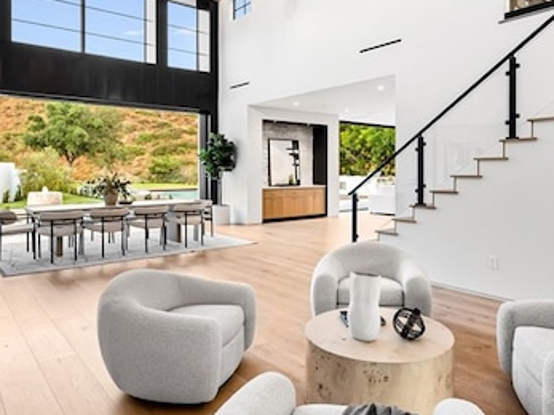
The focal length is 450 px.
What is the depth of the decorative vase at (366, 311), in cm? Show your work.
Edge pixels: (364, 273), (364, 342)
Real span ≈ 34.5 cm
Span in the image = 342 - 273 = 69 px
Depth = focal length × real span / span in the image = 450 × 34.5 / 69 = 225.0 cm
